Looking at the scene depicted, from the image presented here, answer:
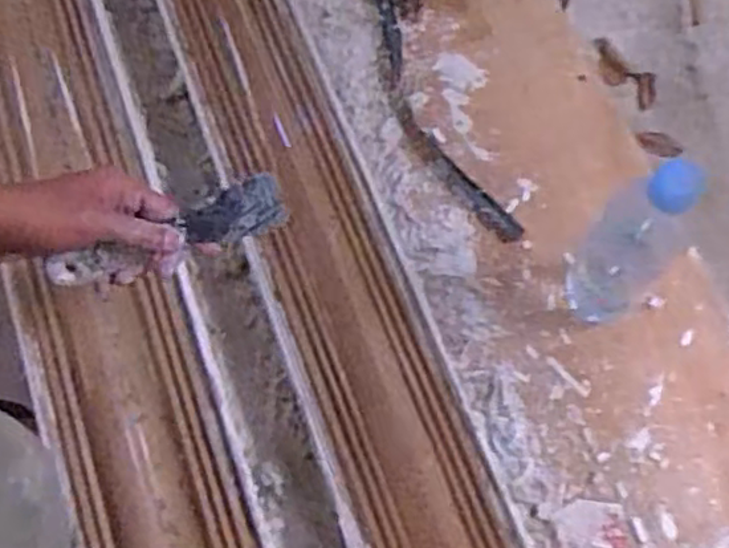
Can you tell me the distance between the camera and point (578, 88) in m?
0.84

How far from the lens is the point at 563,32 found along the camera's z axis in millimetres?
855

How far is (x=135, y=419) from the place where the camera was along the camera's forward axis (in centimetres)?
67.8

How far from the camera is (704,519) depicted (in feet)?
2.24

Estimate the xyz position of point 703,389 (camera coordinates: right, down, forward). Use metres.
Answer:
(0.305, 0.104, 0.723)

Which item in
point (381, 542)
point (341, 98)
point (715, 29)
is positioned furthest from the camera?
point (715, 29)

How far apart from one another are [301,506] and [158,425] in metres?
0.14

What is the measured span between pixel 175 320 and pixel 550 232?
357mm

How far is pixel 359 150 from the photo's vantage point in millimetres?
793

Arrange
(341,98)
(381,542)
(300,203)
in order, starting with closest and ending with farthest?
1. (381,542)
2. (300,203)
3. (341,98)

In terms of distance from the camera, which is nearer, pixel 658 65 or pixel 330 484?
pixel 330 484

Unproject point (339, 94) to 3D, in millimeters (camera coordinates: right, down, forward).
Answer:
(-25, -182, 828)

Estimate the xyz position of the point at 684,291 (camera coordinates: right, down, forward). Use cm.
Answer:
(29.8, 1.6, 74.8)

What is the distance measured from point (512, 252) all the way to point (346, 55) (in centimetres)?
27.2

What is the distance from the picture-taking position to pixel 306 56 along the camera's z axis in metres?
0.82

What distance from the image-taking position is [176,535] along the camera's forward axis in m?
0.65

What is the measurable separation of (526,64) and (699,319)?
31.5 cm

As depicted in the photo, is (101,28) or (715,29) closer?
(101,28)

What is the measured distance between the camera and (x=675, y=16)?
5.991 ft

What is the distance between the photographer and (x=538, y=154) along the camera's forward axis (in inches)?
32.01

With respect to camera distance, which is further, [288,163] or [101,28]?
[101,28]

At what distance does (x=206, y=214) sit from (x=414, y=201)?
0.27 meters

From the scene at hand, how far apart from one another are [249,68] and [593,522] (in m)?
0.52
